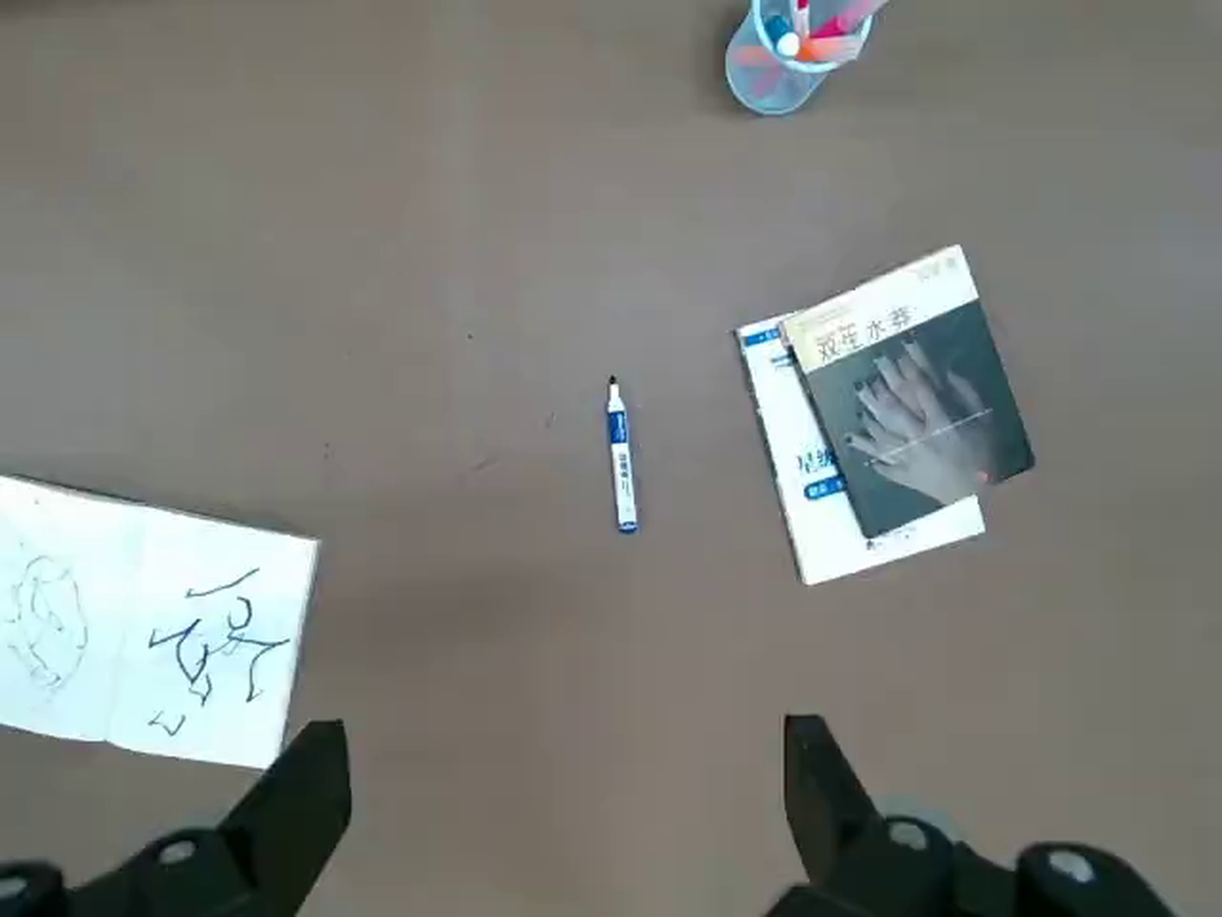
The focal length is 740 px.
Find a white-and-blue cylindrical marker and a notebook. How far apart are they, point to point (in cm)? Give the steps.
White-and-blue cylindrical marker: at (617, 415), depth: about 64.6 cm
Notebook: at (902, 367), depth: about 63.7 cm
Offset across the image: about 24.9 cm
Depth offset = 64.6 - 63.7 = 0.9 cm
Straight-line distance = sqrt(offset across the image^2 + depth offset^2) = sqrt(24.9^2 + 0.9^2) = 24.9 cm
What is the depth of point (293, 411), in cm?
63.5
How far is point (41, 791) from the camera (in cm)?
65.0
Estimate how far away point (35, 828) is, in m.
0.652
